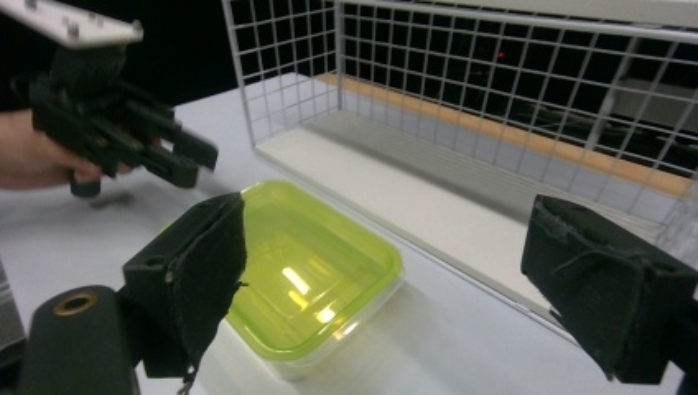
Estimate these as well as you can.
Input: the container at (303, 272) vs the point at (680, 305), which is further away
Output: The container at (303, 272)
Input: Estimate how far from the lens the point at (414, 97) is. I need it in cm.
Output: 57.9 centimetres
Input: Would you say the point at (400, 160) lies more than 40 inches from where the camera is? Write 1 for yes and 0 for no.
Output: 0
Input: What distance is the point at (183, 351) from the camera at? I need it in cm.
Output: 6.5 centimetres
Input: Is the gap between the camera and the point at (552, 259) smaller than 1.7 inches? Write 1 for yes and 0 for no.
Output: 0
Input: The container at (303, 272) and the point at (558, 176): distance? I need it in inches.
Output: 11.6 inches
